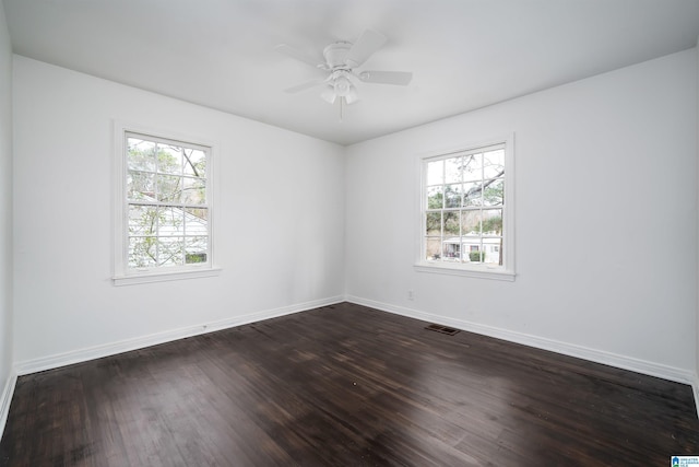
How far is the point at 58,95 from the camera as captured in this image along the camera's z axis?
2.95 m

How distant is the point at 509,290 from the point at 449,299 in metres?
0.79

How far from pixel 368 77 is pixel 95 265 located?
3.20 meters

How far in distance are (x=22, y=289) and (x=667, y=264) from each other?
18.7 feet

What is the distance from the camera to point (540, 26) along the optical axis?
2.34 meters

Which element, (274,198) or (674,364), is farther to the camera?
(274,198)

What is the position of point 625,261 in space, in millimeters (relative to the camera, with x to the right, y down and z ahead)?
(2592, 267, 2938)

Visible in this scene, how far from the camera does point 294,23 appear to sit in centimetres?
231

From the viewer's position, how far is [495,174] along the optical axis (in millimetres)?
3873

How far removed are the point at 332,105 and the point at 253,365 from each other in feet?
9.93

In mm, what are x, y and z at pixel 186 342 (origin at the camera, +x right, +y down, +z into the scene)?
(-1846, 1235, 3533)

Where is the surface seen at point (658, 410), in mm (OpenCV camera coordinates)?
(2204, 1264, 2232)

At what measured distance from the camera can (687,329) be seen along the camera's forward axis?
2660 millimetres

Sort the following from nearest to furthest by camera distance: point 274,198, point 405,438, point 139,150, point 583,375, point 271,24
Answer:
point 405,438, point 271,24, point 583,375, point 139,150, point 274,198

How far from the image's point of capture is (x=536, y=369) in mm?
2891

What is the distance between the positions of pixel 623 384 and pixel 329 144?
15.6 feet

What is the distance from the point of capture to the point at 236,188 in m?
4.21

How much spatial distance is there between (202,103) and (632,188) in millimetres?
4646

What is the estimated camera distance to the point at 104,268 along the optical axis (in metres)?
3.19

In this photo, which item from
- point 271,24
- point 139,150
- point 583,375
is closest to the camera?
point 271,24

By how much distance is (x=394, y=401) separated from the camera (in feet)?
7.68

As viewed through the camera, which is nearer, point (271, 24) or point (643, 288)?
point (271, 24)

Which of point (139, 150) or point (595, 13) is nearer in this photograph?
point (595, 13)
